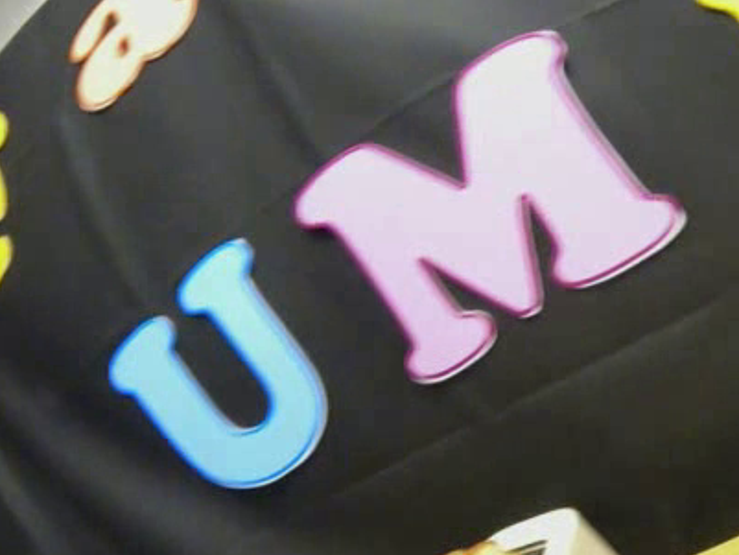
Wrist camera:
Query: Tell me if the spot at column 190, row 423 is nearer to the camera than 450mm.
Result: no
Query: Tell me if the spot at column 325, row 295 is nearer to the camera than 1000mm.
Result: yes
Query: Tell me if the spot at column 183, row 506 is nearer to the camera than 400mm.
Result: no
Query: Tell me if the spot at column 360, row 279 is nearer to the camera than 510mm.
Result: no
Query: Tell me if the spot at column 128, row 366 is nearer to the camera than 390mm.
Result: no
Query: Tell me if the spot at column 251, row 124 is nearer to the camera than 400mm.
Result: no
